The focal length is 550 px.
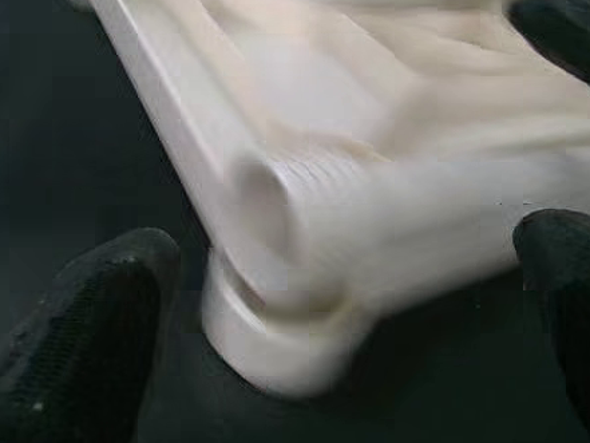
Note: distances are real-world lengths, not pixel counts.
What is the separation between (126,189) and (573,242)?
0.632 ft

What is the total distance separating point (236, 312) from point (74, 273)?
0.107m

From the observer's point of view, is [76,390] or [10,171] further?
[10,171]

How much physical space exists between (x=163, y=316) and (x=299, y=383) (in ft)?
0.350

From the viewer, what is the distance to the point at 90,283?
0.250 feet

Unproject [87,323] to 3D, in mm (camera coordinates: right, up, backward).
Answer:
(-26, -13, -70)

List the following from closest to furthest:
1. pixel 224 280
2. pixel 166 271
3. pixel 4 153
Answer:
pixel 166 271 < pixel 224 280 < pixel 4 153

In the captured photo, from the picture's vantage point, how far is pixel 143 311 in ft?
0.268

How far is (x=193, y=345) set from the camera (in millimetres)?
191

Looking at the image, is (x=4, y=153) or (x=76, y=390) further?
(x=4, y=153)

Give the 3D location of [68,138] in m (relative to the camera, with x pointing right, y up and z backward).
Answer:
(-0.103, 0.038, -0.251)

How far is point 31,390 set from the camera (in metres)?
0.061

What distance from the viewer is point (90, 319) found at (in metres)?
0.071

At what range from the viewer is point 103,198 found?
231 millimetres

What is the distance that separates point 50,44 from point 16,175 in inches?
4.14

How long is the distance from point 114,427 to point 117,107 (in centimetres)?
22.6

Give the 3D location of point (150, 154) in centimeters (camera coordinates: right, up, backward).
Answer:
(-6.6, 3.1, -25.3)

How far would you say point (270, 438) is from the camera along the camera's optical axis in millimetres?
177

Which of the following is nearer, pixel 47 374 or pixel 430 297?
pixel 47 374

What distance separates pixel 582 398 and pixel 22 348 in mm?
74

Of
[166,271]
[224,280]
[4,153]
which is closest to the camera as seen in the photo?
[166,271]

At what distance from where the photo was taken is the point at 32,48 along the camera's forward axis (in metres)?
0.294

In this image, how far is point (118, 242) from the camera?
0.089 m
